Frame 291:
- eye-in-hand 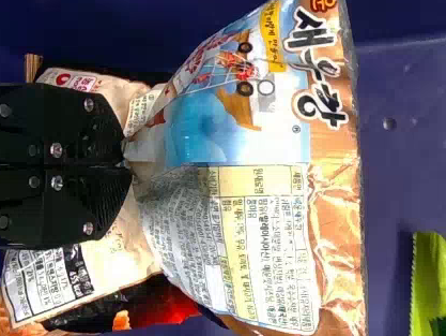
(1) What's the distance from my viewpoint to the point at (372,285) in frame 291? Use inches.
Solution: 9.3
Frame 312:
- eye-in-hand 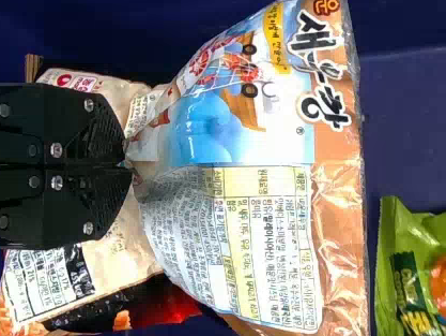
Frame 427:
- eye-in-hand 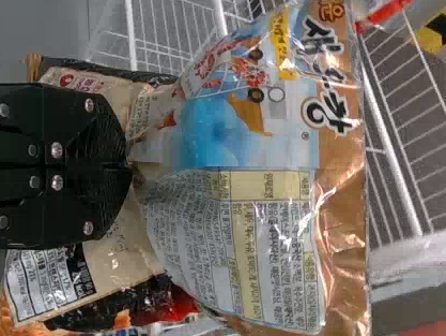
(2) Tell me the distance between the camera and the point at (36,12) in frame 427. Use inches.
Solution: 58.5
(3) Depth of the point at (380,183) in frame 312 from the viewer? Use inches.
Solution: 10.1
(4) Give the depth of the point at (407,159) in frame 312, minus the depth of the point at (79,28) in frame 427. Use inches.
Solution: -51.1
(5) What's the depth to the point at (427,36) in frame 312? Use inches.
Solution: 9.8
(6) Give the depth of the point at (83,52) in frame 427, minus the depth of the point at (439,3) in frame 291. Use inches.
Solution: 50.4
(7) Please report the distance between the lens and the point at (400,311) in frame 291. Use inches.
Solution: 9.0
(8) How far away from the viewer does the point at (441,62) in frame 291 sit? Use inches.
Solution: 9.6
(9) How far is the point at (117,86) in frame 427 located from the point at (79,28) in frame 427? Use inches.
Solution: 57.9
